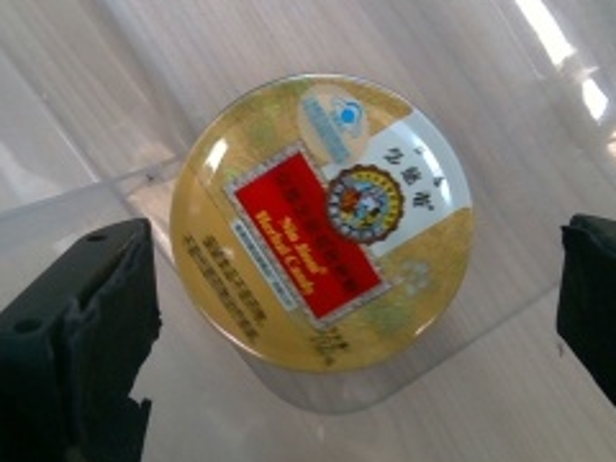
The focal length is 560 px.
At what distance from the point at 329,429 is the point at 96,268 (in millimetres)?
109

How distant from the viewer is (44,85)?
0.477 feet

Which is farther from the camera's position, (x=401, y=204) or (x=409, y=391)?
(x=409, y=391)

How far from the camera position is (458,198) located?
0.12 m

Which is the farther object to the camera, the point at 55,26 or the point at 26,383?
the point at 55,26

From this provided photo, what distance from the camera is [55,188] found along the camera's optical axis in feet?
0.50

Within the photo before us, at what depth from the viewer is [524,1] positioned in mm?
140

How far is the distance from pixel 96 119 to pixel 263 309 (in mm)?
69

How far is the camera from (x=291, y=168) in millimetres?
120

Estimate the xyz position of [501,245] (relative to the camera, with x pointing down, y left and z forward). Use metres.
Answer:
(0.004, -0.054, 0.154)

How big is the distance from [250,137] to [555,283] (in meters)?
0.10

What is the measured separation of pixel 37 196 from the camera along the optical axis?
15.2 cm

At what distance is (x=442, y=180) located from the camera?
119 millimetres

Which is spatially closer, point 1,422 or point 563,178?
point 1,422

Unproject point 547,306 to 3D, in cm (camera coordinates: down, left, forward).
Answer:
(2.1, -6.8, 15.9)

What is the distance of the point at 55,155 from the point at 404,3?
10.1 centimetres

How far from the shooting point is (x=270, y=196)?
12.1 centimetres
